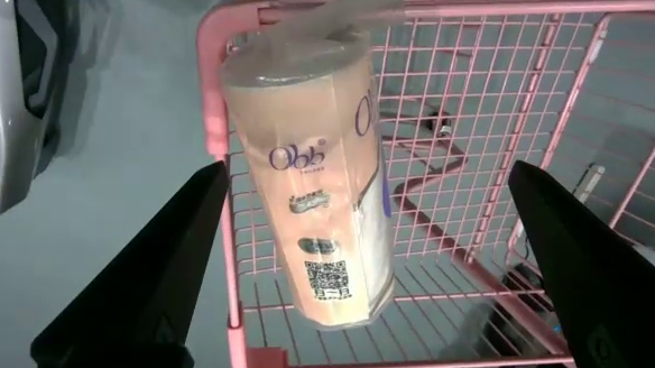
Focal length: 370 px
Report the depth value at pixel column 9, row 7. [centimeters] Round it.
54 centimeters

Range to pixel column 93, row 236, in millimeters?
1019 millimeters

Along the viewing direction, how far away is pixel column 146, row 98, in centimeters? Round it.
83 centimeters

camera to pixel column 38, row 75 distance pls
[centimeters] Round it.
64 centimeters

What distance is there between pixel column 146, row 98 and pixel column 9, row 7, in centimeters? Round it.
30 centimeters

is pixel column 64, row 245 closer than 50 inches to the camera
yes

